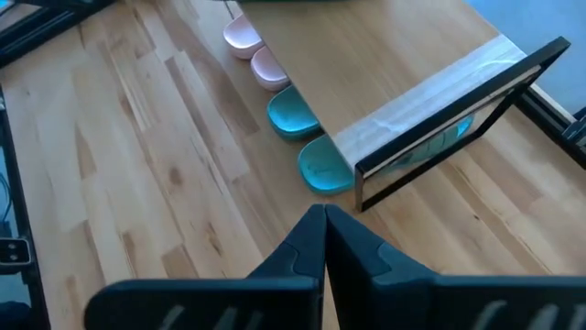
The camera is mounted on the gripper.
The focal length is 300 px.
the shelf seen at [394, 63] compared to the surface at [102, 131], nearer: the shelf seen at [394, 63]
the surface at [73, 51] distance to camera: 60.4 cm
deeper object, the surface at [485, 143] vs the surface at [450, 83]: the surface at [485, 143]
